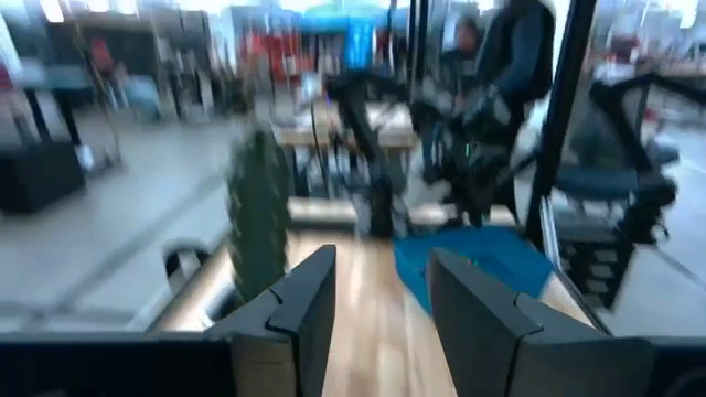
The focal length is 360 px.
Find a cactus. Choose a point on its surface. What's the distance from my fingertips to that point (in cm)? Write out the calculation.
Where the fingertips would meet: at (388, 264), depth ~ 11.0 cm
Cactus: at (258, 181), depth ~ 34.5 cm
Forward = object depth - fingertip depth = 34.5 - 11.0 = 23.5 cm
Right of the fingertips ~ -10.3 cm
Down from the fingertips ~ -3.9 cm
Total distance = sqrt(forward**2 + right**2 + down**2) = sqrt(23.5**2 + (-10.3)**2 + (-3.9)**2) = 26.0 cm
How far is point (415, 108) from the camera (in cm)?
78.9
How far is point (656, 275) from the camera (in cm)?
220.8
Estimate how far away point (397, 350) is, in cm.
55.3
